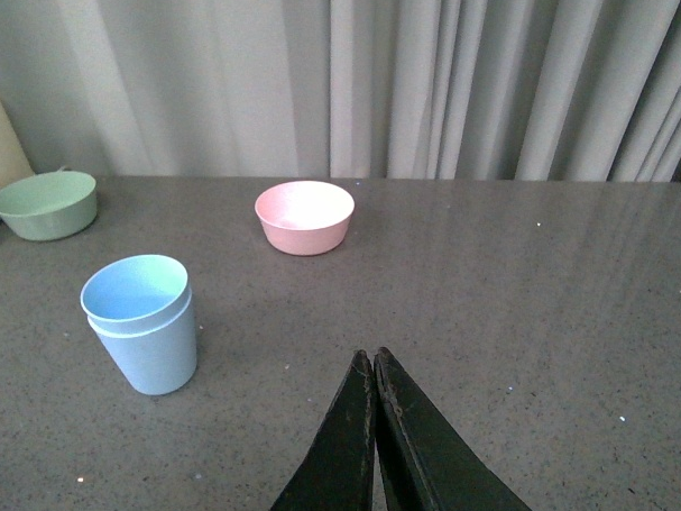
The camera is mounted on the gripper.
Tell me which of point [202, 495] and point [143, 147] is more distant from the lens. point [143, 147]
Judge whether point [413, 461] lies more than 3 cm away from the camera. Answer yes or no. Yes
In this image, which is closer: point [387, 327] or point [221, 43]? point [387, 327]
